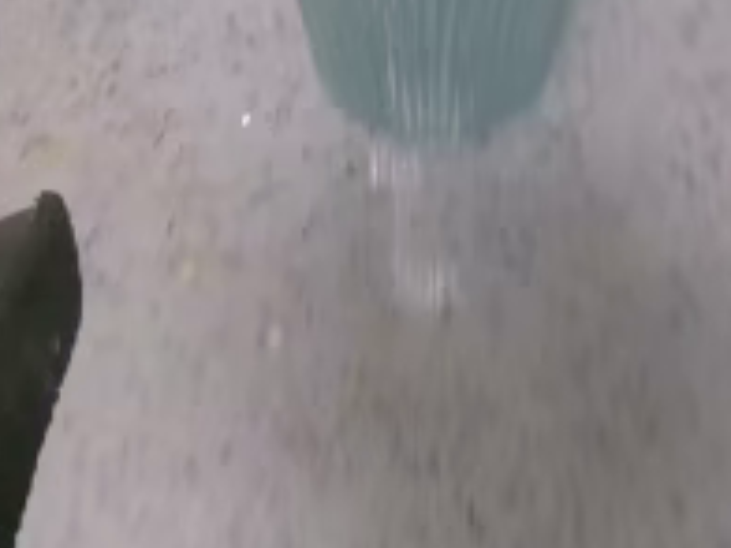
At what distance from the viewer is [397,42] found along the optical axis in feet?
0.977

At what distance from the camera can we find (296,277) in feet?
1.090

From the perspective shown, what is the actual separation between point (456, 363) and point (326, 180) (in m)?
0.066

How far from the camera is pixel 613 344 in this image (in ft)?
1.052

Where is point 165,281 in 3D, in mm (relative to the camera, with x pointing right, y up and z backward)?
(-54, -2, -334)

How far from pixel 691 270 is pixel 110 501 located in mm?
166

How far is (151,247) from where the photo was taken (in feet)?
1.109

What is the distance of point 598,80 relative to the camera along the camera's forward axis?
1.161ft

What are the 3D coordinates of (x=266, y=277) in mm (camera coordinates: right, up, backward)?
(-26, -1, -333)

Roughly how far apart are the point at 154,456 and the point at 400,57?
0.392ft

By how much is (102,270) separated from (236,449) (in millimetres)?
64

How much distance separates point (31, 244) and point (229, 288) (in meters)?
0.218

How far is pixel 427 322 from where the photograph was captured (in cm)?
32.6

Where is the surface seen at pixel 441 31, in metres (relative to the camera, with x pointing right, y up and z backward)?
(0.019, 0.057, -0.289)

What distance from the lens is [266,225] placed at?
339 mm

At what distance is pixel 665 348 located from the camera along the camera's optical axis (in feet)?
1.048

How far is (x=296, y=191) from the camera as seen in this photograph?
34.3 cm

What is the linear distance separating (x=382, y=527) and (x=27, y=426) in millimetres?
202

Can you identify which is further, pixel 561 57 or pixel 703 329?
pixel 561 57
